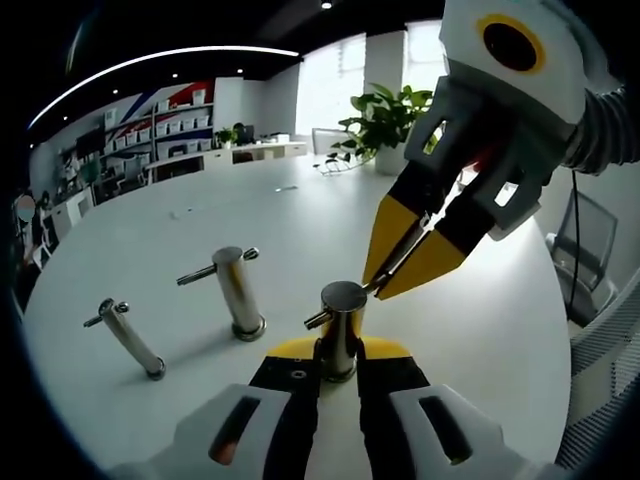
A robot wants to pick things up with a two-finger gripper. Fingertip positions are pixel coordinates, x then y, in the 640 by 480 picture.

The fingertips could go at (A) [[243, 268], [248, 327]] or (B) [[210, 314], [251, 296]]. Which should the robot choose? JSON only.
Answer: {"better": "A", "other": "too_narrow"}

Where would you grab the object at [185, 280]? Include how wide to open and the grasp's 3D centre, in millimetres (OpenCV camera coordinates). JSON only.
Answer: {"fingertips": [[180, 313], [275, 281]], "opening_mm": 69, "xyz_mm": [-66, 33, 120]}

